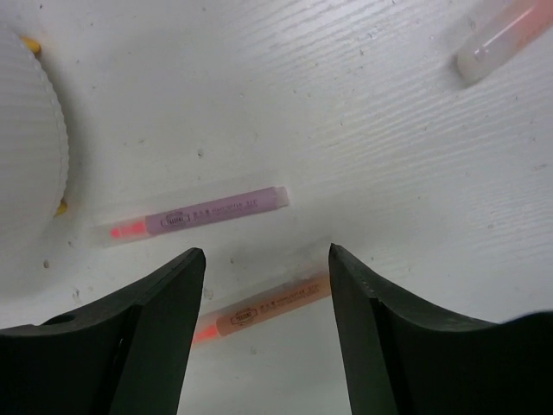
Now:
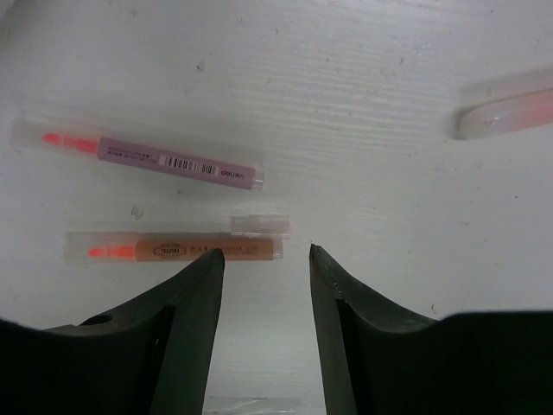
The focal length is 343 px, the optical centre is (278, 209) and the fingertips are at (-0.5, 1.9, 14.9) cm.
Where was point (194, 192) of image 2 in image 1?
[244, 255]
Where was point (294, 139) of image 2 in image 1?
[303, 171]
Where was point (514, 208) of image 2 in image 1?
out of view
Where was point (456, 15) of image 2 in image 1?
out of view
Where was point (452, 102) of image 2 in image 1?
[438, 57]
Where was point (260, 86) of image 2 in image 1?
[252, 144]
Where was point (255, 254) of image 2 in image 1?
[318, 291]
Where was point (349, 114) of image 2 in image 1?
[340, 124]
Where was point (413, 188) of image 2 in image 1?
[451, 159]
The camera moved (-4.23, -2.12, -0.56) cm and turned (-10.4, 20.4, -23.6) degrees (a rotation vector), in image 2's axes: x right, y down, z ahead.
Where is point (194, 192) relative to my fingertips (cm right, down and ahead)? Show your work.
In image 1: (244, 255)
Lens distortion: small
With the camera's turn undone = (244, 255) rotated by (10.4, -20.4, 23.6) degrees = (109, 149)
Shift in x = 109 - 194 = -85 px
Pixels from centre = 109 - 278 = -169 px
Depth = (focal length × move right - pixels from centre × move ahead) / shift = (343 × (-4.23) - (-169) × (-0.56)) / (-85) = (-1450.89 - 94.64) / (-85) = -1545.53 / (-85) = 18.2 cm
Right of the camera = (x - centre x) × depth / focal length = (194 - 278) × 18.2 / 343 = -4.5 cm
Down from the camera = (y - centre y) × depth / focal length = (192 - 209) × 18.2 / 343 = -0.9 cm
From the fingertips = (right, down, depth) - fingertips = (-4.5, -0.9, 18.2) - (-0.5, 1.9, 14.9) = (-4.0, -2.8, 3.3) cm
Between the fingers? no
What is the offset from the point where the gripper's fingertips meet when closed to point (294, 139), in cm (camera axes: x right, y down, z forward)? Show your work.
In image 1: (303, 171)
Lens distortion: small
With the camera's turn undone = (303, 171) rotated by (10.4, -20.4, 23.6) degrees = (208, 93)
Shift in x = 208 - 294 = -86 px
Pixels from centre = 208 - 278 = -70 px
Depth = (focal length × move right - pixels from centre × move ahead) / shift = (343 × (-4.23) - (-70) × (-0.56)) / (-86) = (-1450.89 - 39.2) / (-86) = -1490.09 / (-86) = 17.3 cm
Right of the camera = (x - centre x) × depth / focal length = (294 - 278) × 17.3 / 343 = 0.8 cm
Down from the camera = (y - centre y) × depth / focal length = (139 - 209) × 17.3 / 343 = -3.5 cm
From the fingertips = (right, down, depth) - fingertips = (0.8, -3.5, 17.3) - (-0.5, 1.9, 14.9) = (1.3, -5.4, 2.4) cm
Between the fingers? no
